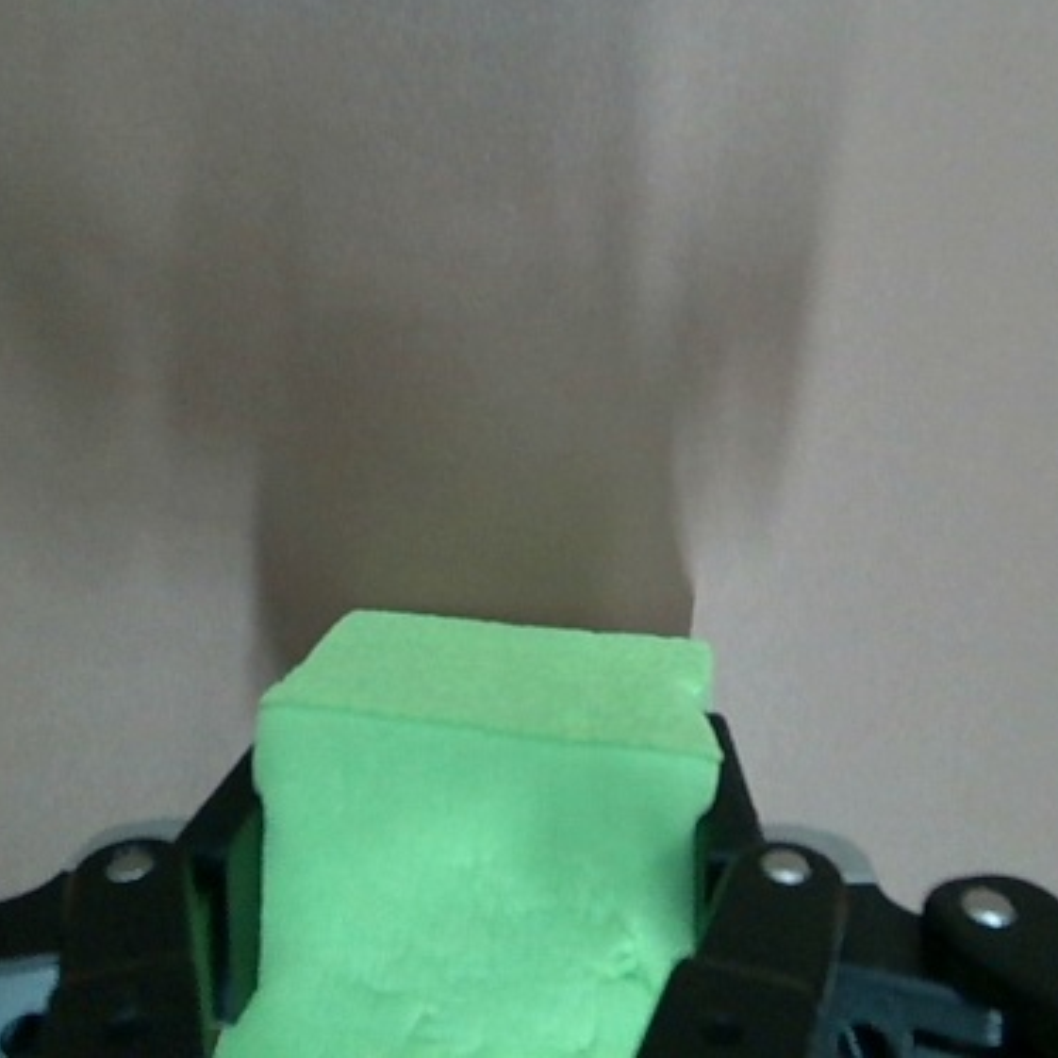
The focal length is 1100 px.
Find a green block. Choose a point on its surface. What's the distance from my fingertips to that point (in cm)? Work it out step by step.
Where the fingertips would meet: at (497, 805), depth ≈ 16.4 cm
Green block: at (485, 790), depth ≈ 12.9 cm
Forward = object depth - fingertip depth = 12.9 - 16.4 = -3.5 cm
Right of the fingertips ≈ 0.1 cm
Down from the fingertips ≈ -1.5 cm
Straight-line distance = sqrt(forward^2 + right^2 + down^2) = sqrt((-3.5)^2 + 0.1^2 + (-1.5)^2) = 3.8 cm
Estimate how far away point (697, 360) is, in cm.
18.1
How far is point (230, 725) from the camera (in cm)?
18.8
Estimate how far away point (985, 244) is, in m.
0.181
